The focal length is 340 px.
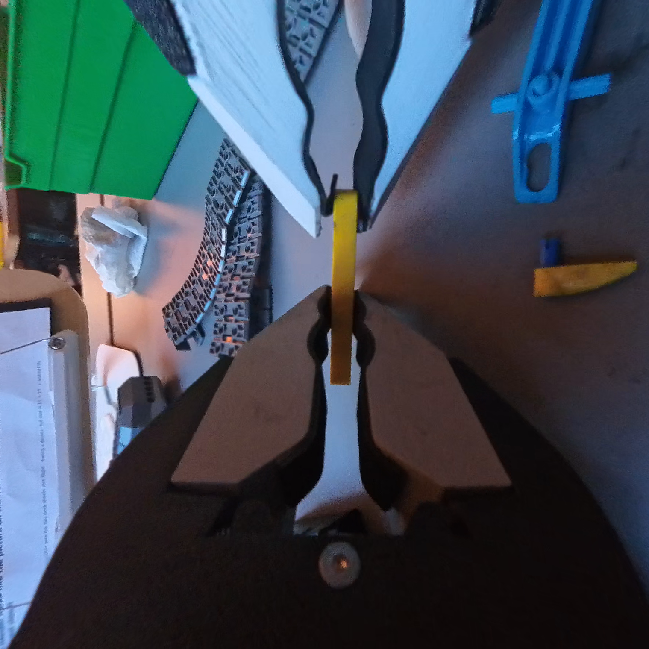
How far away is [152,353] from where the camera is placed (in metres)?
0.36

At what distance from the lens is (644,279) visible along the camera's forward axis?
83mm

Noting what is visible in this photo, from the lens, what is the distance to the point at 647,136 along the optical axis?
3.25 inches

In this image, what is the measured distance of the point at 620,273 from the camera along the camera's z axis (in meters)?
0.08

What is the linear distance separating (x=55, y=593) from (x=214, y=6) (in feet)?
0.33

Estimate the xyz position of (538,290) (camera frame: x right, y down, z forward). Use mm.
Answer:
(62, -10, 95)

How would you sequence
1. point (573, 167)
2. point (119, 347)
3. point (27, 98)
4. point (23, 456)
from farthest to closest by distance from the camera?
point (119, 347) > point (23, 456) > point (27, 98) > point (573, 167)

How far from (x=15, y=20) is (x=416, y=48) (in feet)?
0.76

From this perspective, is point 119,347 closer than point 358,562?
No

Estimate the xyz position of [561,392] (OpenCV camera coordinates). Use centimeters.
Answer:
(7.0, 2.0, 9.7)

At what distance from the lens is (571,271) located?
9.0 centimetres

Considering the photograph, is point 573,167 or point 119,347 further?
point 119,347

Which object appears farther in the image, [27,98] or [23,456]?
[23,456]

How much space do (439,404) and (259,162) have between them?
0.08m

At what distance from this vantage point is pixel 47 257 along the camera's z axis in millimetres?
1797

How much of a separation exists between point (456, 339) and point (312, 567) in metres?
0.09

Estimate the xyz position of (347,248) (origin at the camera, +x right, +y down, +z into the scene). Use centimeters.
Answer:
(0.8, -2.6, 11.8)

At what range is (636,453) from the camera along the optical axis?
0.279 ft

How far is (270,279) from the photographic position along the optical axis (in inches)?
8.06

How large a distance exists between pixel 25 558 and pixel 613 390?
0.41m

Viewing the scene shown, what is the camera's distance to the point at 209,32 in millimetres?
69

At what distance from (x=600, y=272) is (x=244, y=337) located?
15.8cm

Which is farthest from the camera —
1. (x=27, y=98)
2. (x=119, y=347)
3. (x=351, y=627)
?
(x=119, y=347)
